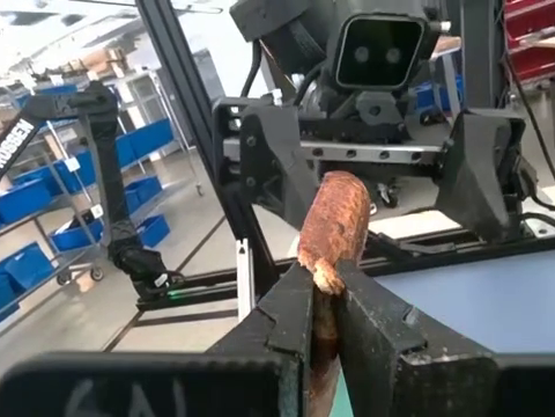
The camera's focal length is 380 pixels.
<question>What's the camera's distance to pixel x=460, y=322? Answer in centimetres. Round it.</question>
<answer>It's roughly 42 cm from the lens.</answer>
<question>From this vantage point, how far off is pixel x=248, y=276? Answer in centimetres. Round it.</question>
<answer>It's about 57 cm away.</answer>
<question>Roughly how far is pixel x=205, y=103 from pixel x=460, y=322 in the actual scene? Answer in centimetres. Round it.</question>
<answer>I'd say 42 cm.</answer>
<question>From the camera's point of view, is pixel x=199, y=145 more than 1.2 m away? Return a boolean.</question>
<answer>False</answer>
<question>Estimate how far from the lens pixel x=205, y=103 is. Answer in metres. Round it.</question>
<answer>Roughly 0.52 m from the viewpoint.</answer>
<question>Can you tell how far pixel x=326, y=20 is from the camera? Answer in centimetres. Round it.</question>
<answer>26 cm or so.</answer>
